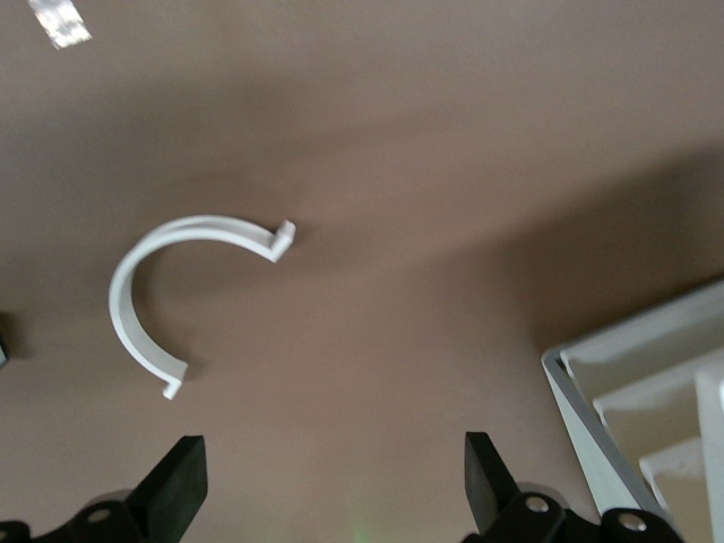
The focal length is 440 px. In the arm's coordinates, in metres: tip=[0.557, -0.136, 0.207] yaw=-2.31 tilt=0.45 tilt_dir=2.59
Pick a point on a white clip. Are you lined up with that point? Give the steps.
White clip: pixel (240, 232)
Spot straight below the gripper: (326, 218)
Error right in the picture ~ -0.064 m
Error up in the picture ~ -0.001 m
Picture right, in the arm's axes = (cos(yaw), sin(yaw)) = (cos(-2.31), sin(-2.31)) = (-0.674, -0.739)
Picture up, in the arm's axes = (-sin(yaw), cos(yaw)) = (0.739, -0.674)
Move = error right * picture right + error up * picture up = -0.064 * (-0.674, -0.739) + (-0.001) * (0.739, -0.674) = (0.042, 0.048) m
Target = tip + move = (0.557, -0.136) + (0.042, 0.048) = (0.599, -0.088) m
Length of the move = sqrt(0.042**2 + 0.048**2) = 0.064 m
Lined up (within 0.02 m)? 0.064 >= 0.02, so no
